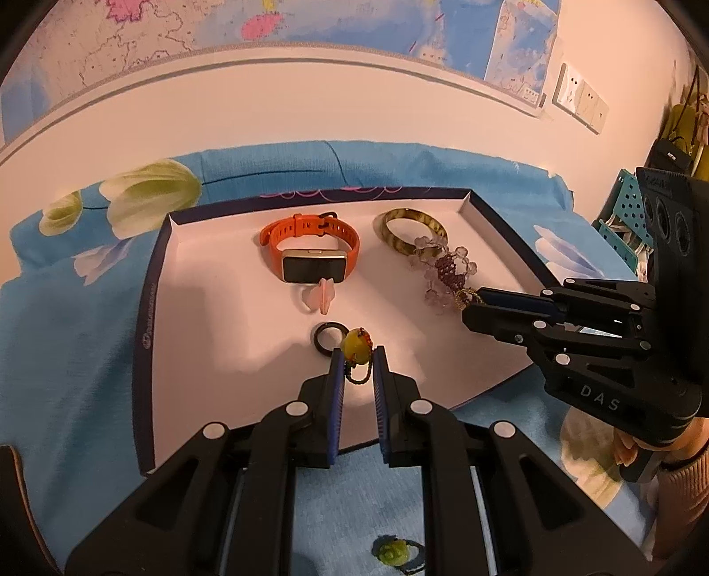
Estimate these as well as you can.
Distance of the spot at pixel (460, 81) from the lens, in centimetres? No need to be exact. Roughly 25 cm from the viewpoint.
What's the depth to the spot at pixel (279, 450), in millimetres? I'd say 61 mm.
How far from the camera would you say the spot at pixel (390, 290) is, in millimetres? About 193 mm.
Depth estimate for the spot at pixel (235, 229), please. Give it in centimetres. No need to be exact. 20 cm or so.
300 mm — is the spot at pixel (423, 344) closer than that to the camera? yep
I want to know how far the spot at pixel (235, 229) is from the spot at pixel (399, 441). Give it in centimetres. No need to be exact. Looks like 20 cm.
